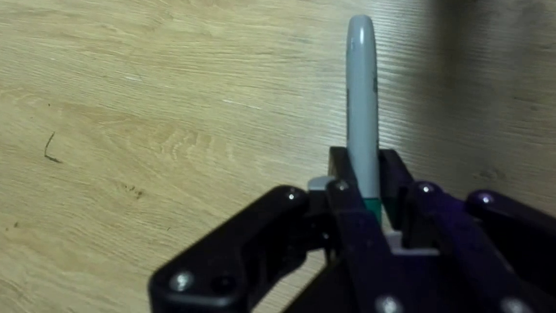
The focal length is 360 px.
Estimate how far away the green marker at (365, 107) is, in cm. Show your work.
Actual size ≈ 1.4 cm
Opposite edges: (346, 108), (378, 107)
Size in the image = √((378 - 346)² + (108 - 107)²) = 32 px
Depth = focal length × actual size / size in the image = 360 × 1.4 / 32 = 15.7 cm
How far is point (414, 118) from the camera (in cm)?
30.3
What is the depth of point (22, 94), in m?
0.403
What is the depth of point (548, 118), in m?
0.279
